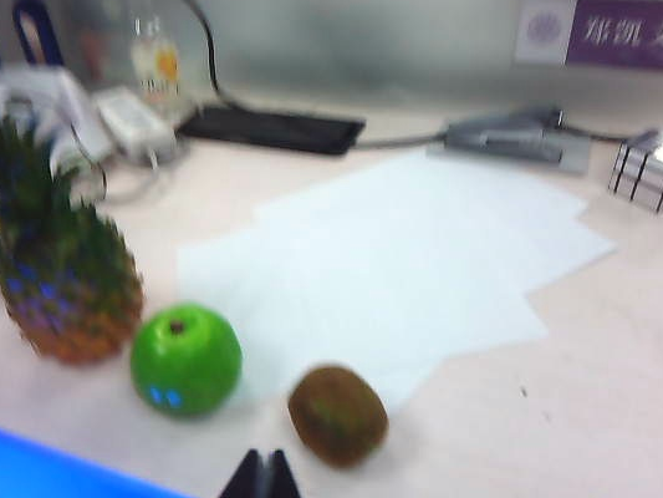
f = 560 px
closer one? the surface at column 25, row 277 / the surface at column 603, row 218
The surface at column 25, row 277.
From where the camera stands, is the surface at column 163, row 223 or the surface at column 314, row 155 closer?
The surface at column 163, row 223.
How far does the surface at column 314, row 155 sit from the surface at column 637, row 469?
~19.0 in.
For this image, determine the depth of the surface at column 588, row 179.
~24.9 in.
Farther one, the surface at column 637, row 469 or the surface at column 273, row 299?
The surface at column 273, row 299.
